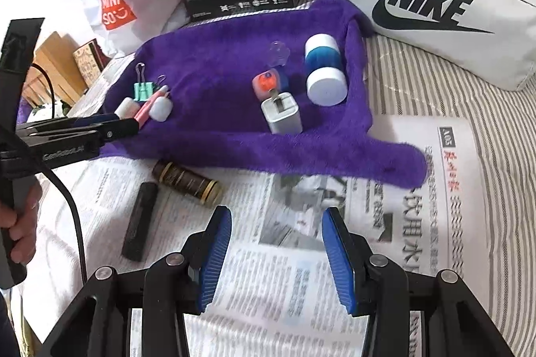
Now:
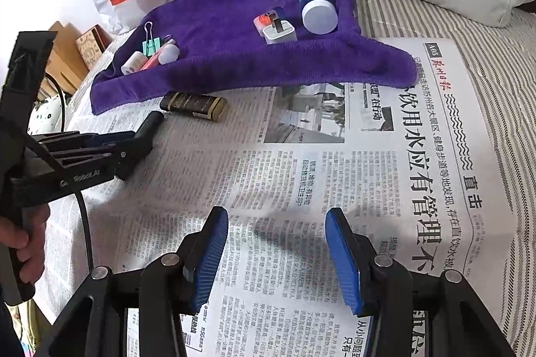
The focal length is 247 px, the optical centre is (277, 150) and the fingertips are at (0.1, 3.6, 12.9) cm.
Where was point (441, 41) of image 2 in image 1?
[457, 123]
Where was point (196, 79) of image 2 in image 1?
[189, 154]
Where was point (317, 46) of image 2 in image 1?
[321, 145]
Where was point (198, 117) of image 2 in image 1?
[192, 199]
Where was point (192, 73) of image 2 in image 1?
[185, 148]
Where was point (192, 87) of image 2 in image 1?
[185, 160]
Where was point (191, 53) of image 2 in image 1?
[185, 107]
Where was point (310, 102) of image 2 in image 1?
[309, 200]
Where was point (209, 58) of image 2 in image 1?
[202, 137]
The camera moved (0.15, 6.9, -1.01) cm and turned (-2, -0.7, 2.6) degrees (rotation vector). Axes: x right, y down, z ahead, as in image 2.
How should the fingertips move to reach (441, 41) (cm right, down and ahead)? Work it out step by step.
In image 1: (457, 123)
Lens distortion: too large to triangulate
Depth ≈ 18.4 cm
Right of the camera ≈ 16.1 cm
Down from the camera ≈ -10.7 cm
From the fingertips = (right, down, depth) - fingertips = (16.1, -10.7, 18.4) - (0.1, 3.6, 12.9) = (16.0, -14.3, 5.5) cm
Would closing now pinch that exact spot? no
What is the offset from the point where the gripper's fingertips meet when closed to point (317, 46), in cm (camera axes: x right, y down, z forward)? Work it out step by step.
In image 1: (321, 145)
Lens distortion: too large to triangulate
Depth ≈ 17.6 cm
Right of the camera ≈ 3.1 cm
Down from the camera ≈ -8.0 cm
From the fingertips = (right, down, depth) - fingertips = (3.1, -8.0, 17.6) - (0.1, 3.6, 12.9) = (3.0, -11.6, 4.7) cm
Would closing now pinch that exact spot? no
